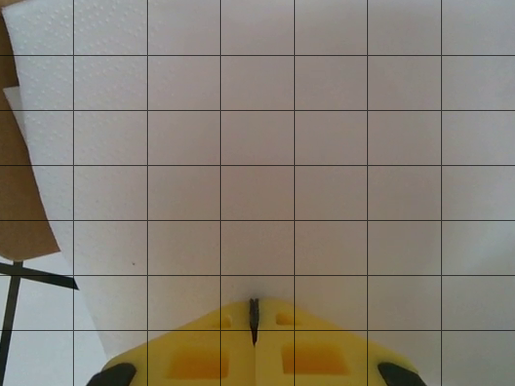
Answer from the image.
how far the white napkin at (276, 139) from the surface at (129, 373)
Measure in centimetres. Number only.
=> 5.4
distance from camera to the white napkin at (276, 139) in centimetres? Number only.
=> 8.7
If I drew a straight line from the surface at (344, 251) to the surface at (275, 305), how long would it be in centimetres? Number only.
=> 2.0
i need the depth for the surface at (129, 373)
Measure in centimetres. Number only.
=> 6.1
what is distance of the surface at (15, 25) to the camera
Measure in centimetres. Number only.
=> 8.5
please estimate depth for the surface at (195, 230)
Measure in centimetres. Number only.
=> 8.8
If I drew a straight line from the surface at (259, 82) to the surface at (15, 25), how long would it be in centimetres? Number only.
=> 5.8
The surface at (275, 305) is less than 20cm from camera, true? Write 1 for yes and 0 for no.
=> 1
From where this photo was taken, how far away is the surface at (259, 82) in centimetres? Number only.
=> 8.5
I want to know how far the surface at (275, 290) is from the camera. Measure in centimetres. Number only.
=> 8.9
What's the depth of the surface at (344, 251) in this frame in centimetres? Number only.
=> 8.8
